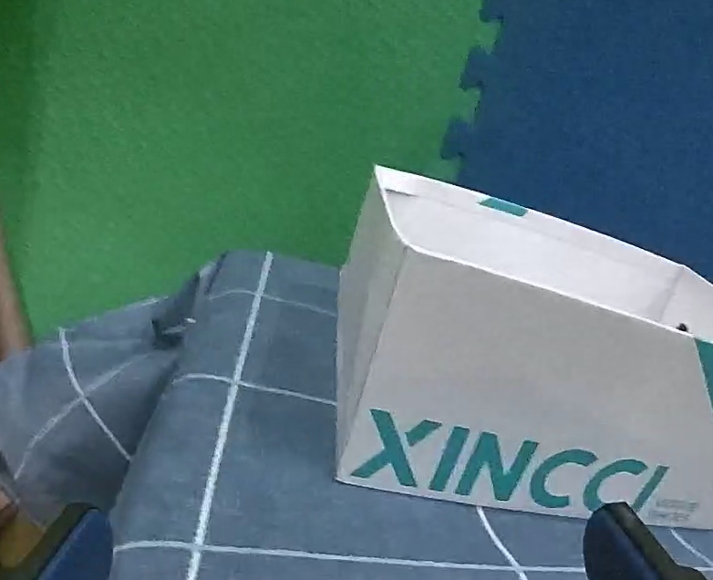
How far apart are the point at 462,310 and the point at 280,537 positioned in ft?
0.370

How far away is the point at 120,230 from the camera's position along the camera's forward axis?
0.571 meters

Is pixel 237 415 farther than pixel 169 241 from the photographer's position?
No

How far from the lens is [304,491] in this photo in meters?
0.233

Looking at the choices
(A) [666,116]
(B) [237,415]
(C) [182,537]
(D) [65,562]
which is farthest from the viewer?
(A) [666,116]

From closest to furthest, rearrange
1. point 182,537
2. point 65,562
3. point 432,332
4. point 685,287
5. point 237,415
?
point 65,562
point 182,537
point 432,332
point 237,415
point 685,287

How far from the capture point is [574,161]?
0.540 metres

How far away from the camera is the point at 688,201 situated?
0.545 m

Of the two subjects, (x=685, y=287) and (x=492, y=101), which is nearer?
(x=685, y=287)

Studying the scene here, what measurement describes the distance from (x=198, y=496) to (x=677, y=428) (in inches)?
8.83

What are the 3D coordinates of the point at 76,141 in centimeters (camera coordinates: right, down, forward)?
(-30.3, -16.8, 54.6)

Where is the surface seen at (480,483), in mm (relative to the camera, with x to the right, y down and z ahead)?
(59, 90, 248)

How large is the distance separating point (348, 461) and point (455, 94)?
16.09 inches

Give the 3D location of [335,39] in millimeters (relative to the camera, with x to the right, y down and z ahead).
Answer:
(-20, -246, 514)

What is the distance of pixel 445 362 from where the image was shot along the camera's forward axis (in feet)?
0.738

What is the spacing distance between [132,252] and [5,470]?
26.7cm

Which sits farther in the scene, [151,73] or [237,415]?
[151,73]

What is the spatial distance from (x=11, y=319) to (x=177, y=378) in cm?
36.9

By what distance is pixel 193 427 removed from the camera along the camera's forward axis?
25.5cm

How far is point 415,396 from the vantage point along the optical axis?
0.758 ft

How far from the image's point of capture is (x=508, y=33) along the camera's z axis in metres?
0.499

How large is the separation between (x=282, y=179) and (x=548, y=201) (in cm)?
27.4

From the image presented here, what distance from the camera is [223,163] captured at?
0.555 meters
